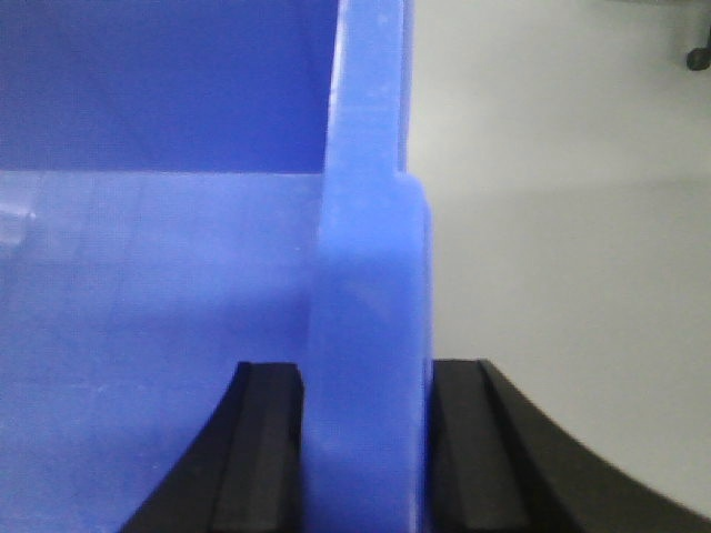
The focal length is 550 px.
camera range to the spot at <31, 48> = 23 cm.
viewer distance to the spot at <168, 116> = 27 cm.
the spot at <220, 24> vs the spot at <503, 498> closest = The spot at <503, 498>.
estimated depth of the spot at <179, 448> = 26 cm.
the spot at <288, 374> or the spot at <20, 130> nearer camera = The spot at <288, 374>.
estimated 3D distance, the spot at <503, 498> to the spot at <288, 374> = 4 cm.
